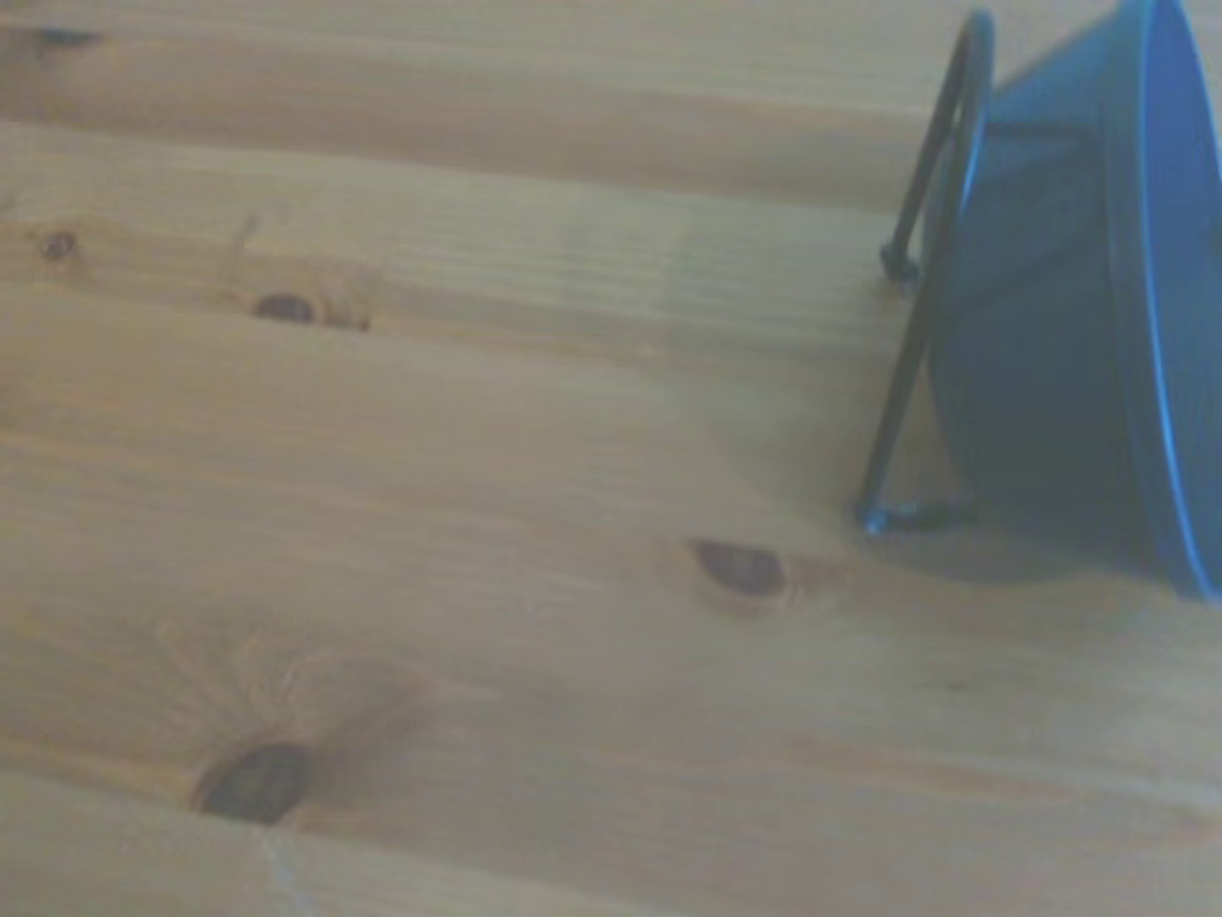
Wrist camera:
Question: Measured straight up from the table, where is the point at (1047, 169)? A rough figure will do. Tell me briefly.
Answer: Its height is 4 inches.

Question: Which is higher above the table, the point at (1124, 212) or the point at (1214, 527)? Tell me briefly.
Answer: It's the point at (1124, 212).

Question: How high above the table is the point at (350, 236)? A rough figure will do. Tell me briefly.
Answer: It's 0 inches up.

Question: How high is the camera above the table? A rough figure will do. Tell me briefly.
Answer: The camera is at 12 inches.

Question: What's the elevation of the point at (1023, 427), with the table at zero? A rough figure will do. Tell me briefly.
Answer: Its height is 4 inches.

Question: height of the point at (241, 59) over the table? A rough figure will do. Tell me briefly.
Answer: Its height is 0 inches.

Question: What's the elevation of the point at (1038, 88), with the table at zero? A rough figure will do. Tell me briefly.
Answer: It's 4 inches up.

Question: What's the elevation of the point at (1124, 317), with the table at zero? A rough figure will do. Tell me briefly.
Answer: Its height is 5 inches.

